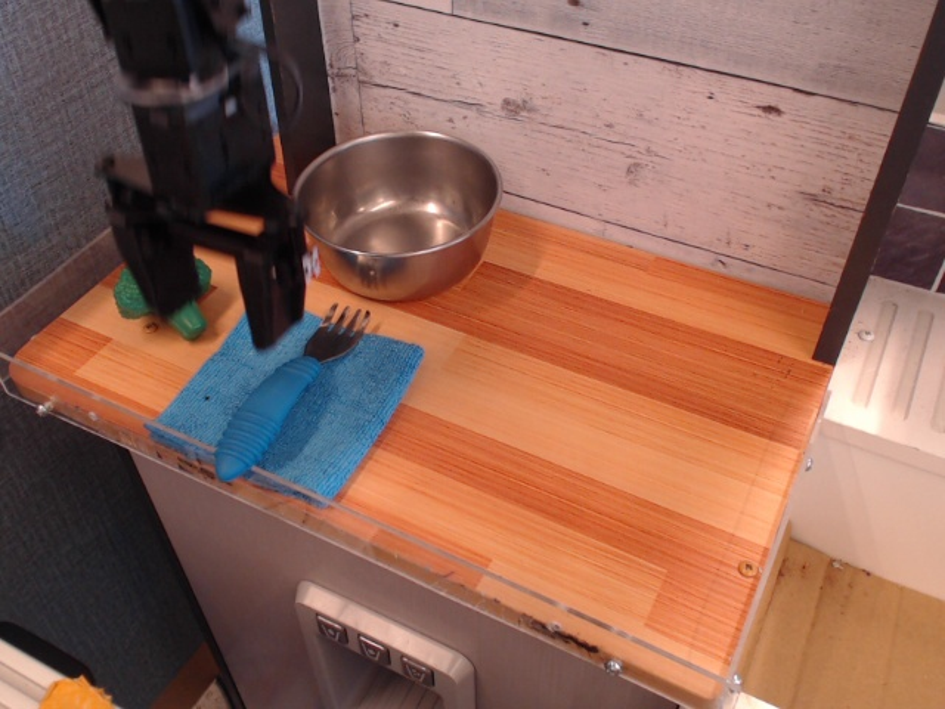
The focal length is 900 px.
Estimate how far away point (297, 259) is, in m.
0.343
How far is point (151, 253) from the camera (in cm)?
37.7
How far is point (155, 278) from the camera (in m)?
0.383
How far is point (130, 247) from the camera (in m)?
0.371
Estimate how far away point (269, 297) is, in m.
0.350
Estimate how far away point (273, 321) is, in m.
0.361
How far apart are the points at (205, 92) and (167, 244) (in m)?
0.095
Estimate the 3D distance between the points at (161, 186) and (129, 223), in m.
0.028
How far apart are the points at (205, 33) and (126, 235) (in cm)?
9.7
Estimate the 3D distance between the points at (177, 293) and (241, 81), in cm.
10.7
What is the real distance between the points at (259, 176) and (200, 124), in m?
0.036
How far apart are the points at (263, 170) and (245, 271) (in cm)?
4.3
